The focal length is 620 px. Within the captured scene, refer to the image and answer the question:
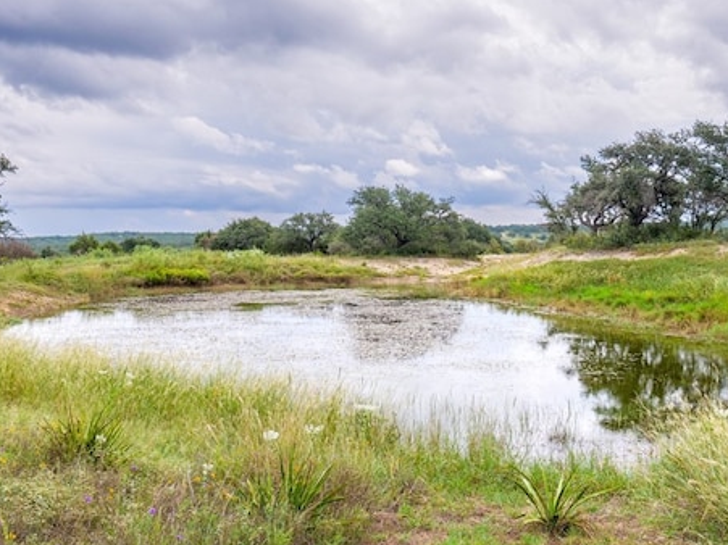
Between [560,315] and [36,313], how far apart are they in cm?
2099

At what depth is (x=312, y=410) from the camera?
7.63 m

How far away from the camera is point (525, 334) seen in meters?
18.7

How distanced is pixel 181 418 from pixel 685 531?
5.79 m

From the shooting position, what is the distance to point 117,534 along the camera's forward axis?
395 centimetres

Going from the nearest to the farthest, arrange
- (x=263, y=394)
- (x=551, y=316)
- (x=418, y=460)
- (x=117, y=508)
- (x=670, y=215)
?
(x=117, y=508)
(x=418, y=460)
(x=263, y=394)
(x=551, y=316)
(x=670, y=215)

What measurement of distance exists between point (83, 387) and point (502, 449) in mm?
5293

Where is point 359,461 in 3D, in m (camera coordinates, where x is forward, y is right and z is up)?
(5.49, -0.03, -1.65)

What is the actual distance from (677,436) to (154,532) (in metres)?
5.09

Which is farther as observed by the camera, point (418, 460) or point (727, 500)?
point (418, 460)

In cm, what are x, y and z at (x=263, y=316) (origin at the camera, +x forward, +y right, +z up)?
(2423, -376, -168)

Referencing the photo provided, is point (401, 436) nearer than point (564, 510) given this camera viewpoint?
No

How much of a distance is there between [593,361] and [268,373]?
25.5 feet

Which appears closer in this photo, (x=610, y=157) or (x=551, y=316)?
(x=551, y=316)

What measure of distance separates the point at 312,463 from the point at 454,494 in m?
1.59

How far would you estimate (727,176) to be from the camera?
3179 centimetres

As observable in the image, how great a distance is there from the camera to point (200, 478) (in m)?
5.03

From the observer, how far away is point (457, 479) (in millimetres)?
6137

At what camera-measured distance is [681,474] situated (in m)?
5.42

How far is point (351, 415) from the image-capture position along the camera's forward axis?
25.5ft

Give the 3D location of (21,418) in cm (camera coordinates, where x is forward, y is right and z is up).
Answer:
(693, -355, -152)

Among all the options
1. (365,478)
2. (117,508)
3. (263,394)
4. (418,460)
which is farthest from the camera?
(263,394)

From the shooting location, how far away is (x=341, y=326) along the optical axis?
21036 mm
